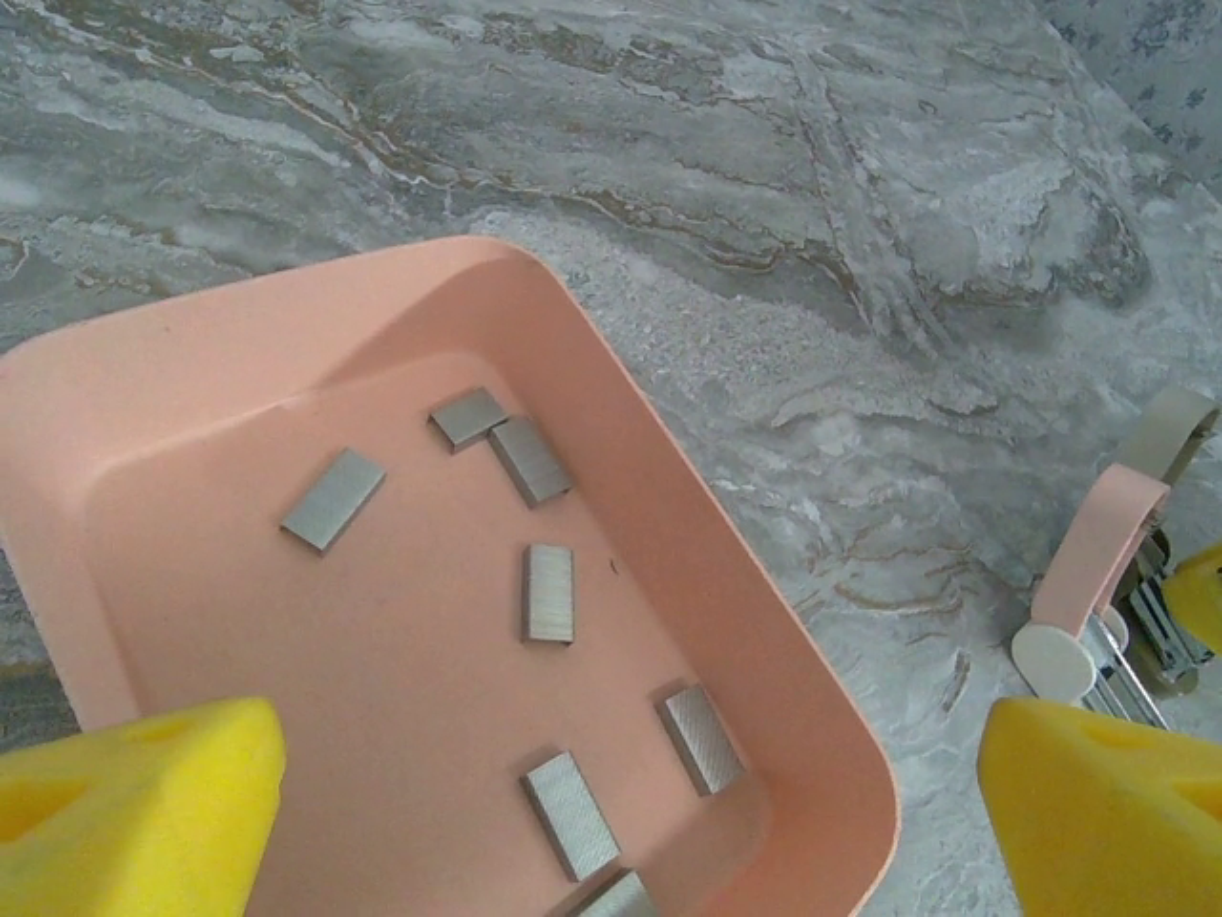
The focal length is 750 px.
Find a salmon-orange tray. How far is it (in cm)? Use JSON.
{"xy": [231, 318], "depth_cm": 16.8}
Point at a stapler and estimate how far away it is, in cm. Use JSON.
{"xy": [1102, 554], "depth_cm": 22.0}
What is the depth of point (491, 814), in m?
0.173
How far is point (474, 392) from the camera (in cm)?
21.8
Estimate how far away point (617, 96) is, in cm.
32.2
